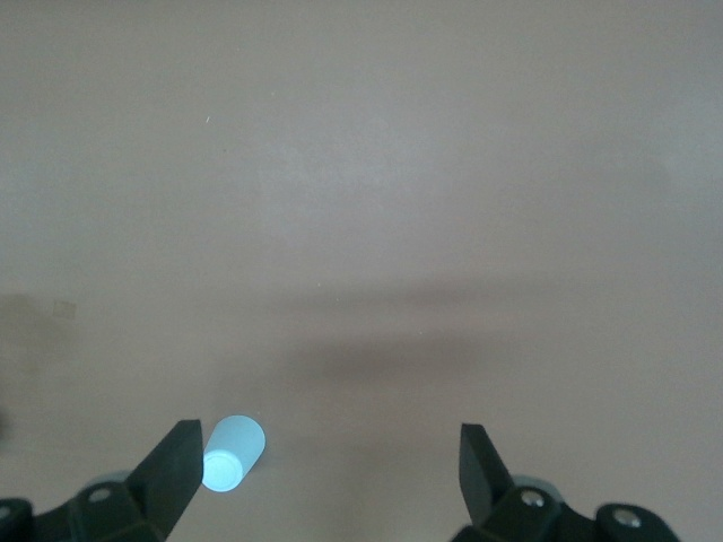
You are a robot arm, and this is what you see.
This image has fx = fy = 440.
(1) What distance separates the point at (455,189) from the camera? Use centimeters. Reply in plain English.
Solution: The point at (455,189) is at a depth of 58cm.
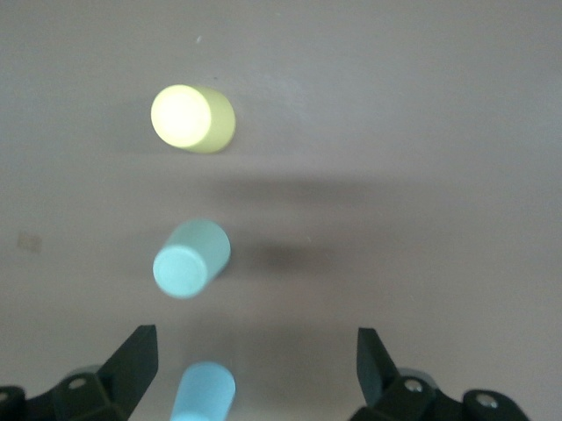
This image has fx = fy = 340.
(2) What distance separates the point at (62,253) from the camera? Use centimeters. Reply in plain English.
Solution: The point at (62,253) is at a depth of 43cm.
